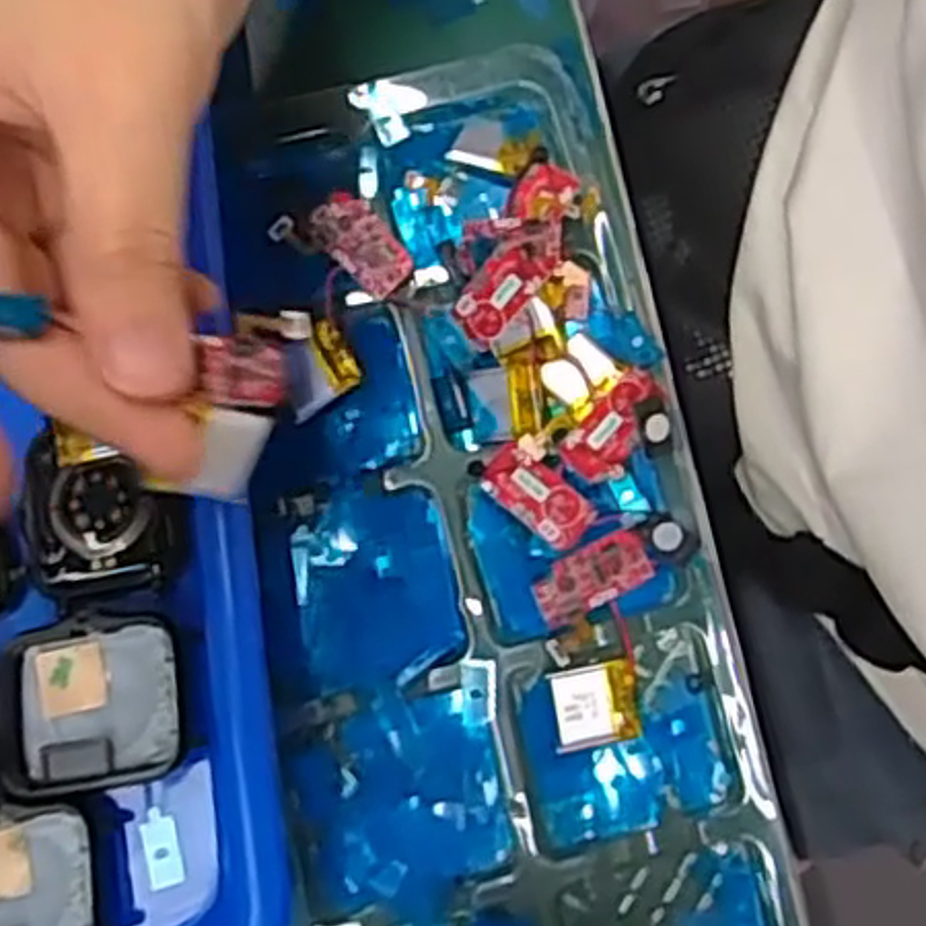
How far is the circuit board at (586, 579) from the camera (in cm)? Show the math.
Opposite edges: (537, 606), (647, 550)
True size ≈ 3.0 cm
Size in pixels = sqrt((647 - 537)^2 + (606 - 550)^2) = 123 px
Focal length ≈ 1210 px
Depth = focal length * true size / size in pixels = 1210 * 3.0 / 123 = 29.5 cm
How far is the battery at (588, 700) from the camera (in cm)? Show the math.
Opposite edges: (588, 665), (599, 747)
True size ≈ 2.0 cm
Size in pixels = sqrt((599 - 588)^2 + (747 - 665)^2) = 83 px
Depth = focal length * true size / size in pixels = 1210 * 2.0 / 83 = 29.2 cm
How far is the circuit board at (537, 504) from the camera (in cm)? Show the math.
Opposite edges: (491, 453), (583, 537)
True size ≈ 3.1 cm
Size in pixels = sqrt((583 - 491)^2 + (537 - 453)^2) = 125 px
Depth = focal length * true size / size in pixels = 1210 * 3.1 / 125 = 30.0 cm
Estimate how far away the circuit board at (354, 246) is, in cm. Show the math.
Opposite edges: (322, 203), (402, 289)
True size ≈ 3.0 cm
Size in pixels = sqrt((402 - 322)^2 + (289 - 203)^2) = 117 px
Depth = focal length * true size / size in pixels = 1210 * 3.0 / 117 = 31.0 cm
